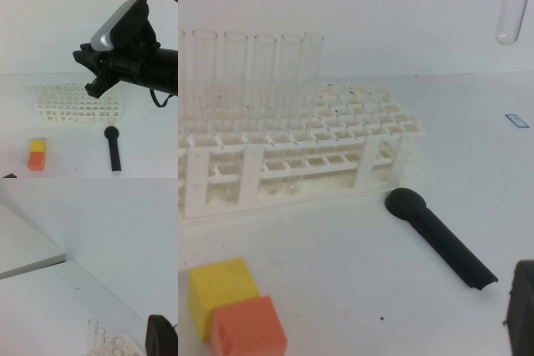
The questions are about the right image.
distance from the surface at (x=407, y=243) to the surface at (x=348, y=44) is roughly 34cm
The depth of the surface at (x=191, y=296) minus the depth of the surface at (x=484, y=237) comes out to -14cm.
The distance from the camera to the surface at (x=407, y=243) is 41cm.
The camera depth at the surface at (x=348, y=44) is 64cm.
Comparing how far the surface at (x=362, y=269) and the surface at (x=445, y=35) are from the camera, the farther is the surface at (x=445, y=35).
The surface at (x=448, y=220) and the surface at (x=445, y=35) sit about 37cm from each other.
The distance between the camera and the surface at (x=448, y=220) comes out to 45cm.
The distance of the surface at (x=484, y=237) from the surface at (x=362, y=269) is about 14cm.
